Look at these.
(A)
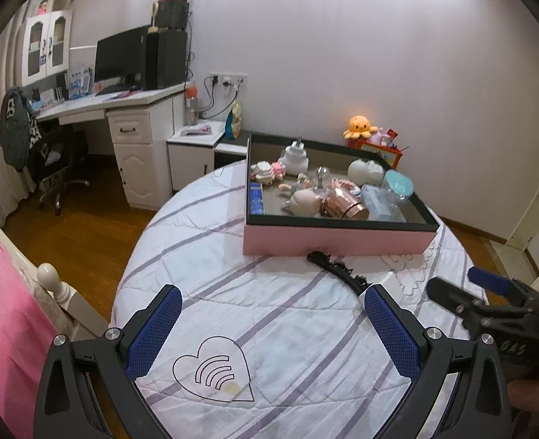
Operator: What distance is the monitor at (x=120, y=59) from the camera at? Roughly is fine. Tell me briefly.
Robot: Roughly 37 in from the viewpoint.
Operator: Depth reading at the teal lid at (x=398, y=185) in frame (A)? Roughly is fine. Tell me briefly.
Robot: The depth is 12 in.
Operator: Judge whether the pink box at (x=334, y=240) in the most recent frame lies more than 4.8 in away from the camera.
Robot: yep
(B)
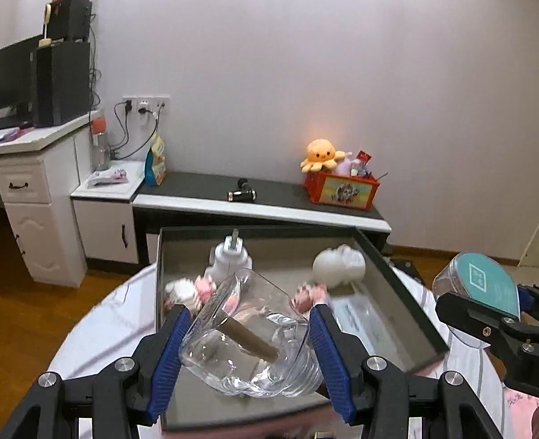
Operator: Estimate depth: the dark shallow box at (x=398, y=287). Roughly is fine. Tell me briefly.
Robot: Somewhere near 12 in.
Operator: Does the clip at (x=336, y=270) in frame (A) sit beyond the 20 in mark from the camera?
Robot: nope
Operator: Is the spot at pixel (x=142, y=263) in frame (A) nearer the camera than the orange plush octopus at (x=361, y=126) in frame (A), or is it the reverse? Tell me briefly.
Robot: It looks like the spot at pixel (x=142, y=263) in frame (A) is nearer.
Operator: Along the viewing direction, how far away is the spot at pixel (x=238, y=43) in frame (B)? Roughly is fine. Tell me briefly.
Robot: I'd estimate 43 in.
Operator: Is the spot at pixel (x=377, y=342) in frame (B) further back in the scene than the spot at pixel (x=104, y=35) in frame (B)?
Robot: nope
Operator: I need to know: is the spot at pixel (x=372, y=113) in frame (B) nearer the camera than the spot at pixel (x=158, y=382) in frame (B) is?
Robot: nope
